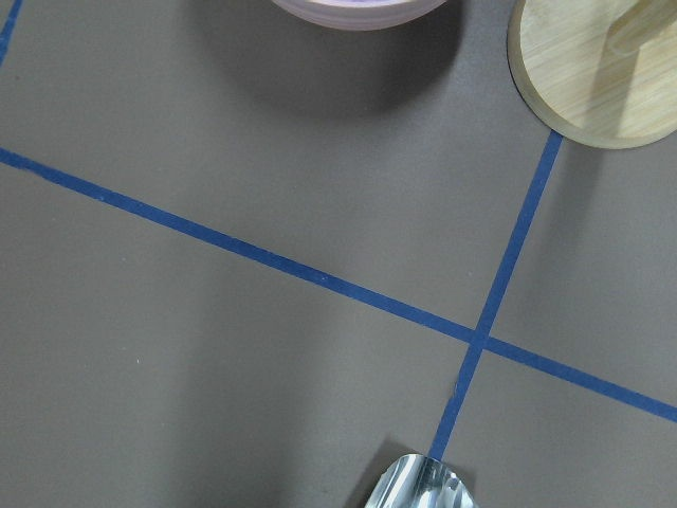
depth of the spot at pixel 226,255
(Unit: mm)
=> 348
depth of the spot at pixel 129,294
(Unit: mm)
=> 347
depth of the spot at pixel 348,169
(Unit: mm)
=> 350
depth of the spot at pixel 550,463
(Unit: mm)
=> 341
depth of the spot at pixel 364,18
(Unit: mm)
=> 289
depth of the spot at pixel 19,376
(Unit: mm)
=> 345
